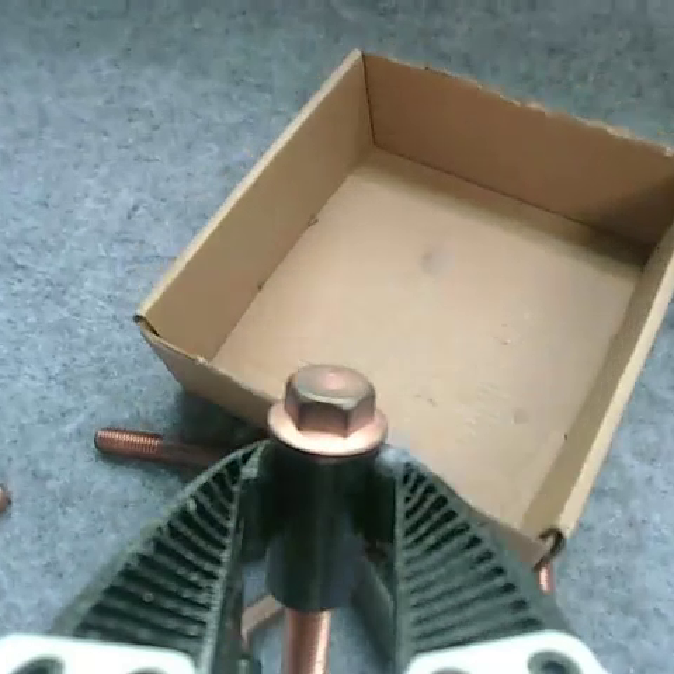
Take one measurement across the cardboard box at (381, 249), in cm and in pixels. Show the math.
True size ≈ 15.4 cm
Opposite edges: (236, 189), (643, 358)
Size in pixels = √((643 − 236)² + (358 − 189)²) = 441 px
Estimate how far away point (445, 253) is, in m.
0.282
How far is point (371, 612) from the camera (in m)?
0.203
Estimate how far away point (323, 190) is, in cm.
28.9
